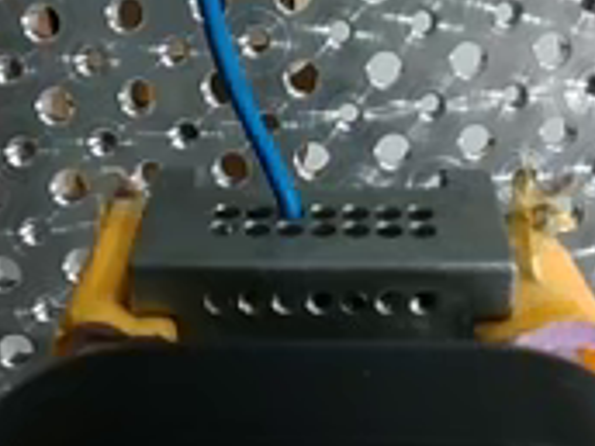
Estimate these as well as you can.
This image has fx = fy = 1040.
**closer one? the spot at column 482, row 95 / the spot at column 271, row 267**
the spot at column 271, row 267

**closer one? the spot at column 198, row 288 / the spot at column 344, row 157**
the spot at column 198, row 288

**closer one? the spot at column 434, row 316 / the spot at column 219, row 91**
the spot at column 434, row 316

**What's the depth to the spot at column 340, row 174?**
27.2 cm

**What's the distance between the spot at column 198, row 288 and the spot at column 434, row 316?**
2.6 cm

